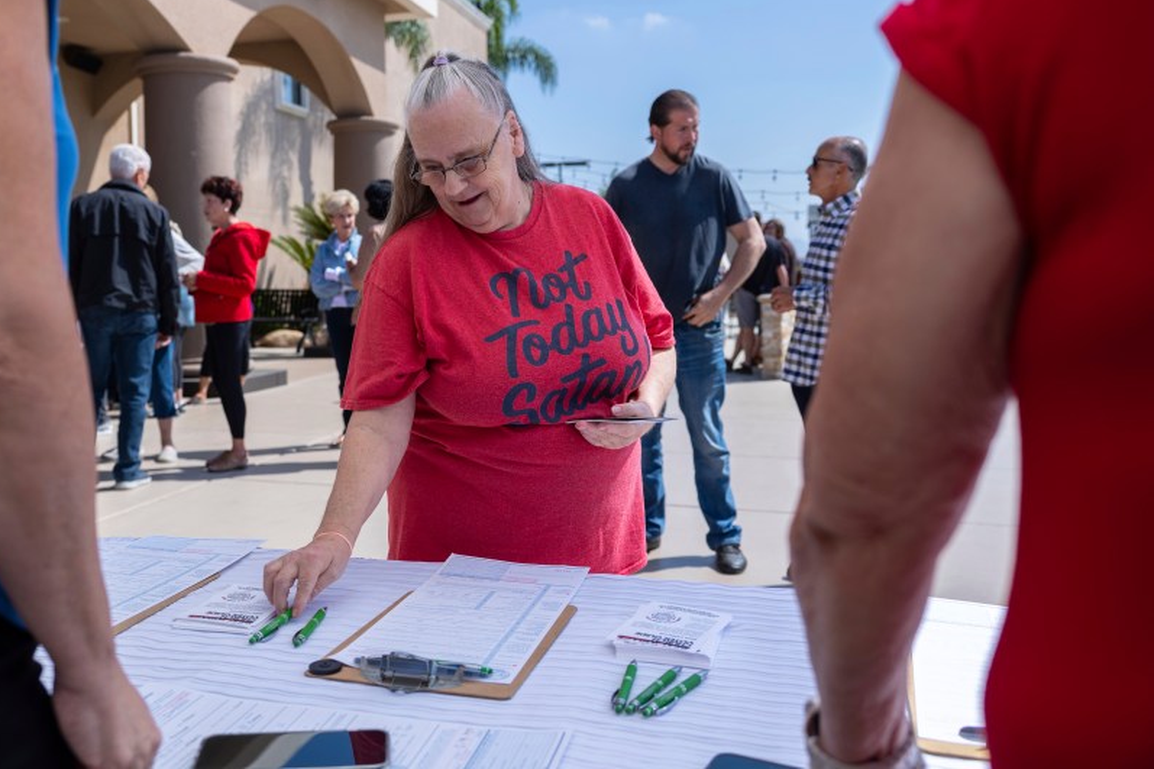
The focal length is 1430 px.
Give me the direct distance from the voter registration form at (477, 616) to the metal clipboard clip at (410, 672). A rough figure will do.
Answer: Approximately 0.2 metres.
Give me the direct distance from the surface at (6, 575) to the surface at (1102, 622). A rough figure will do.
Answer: Approximately 0.8 metres.
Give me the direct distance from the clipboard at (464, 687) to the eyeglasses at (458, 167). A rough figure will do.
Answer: Approximately 0.8 metres.
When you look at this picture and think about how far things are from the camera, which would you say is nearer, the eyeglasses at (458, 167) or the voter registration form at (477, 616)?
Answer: The voter registration form, I think.
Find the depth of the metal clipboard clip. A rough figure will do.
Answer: 1.5 metres or so.
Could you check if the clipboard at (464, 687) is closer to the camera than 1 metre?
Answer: No
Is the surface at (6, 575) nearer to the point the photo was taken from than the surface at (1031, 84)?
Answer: No
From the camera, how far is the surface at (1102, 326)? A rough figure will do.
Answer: 0.9 metres.
